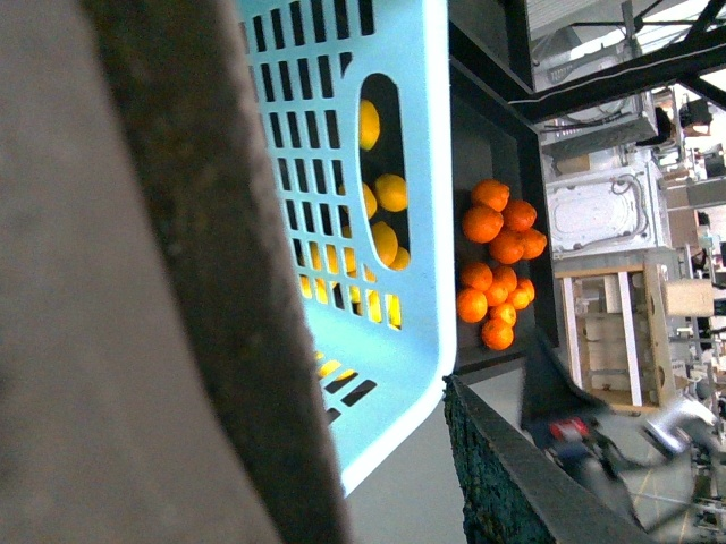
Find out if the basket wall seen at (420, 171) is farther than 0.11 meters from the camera Yes
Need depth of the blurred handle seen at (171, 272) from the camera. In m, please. About 0.070 meters.
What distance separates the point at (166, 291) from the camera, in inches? The depth is 2.8 inches.
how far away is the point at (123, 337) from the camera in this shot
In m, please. About 0.066 meters.
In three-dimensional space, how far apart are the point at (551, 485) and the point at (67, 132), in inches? My estimate is 3.4 inches.
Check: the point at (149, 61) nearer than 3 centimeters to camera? No
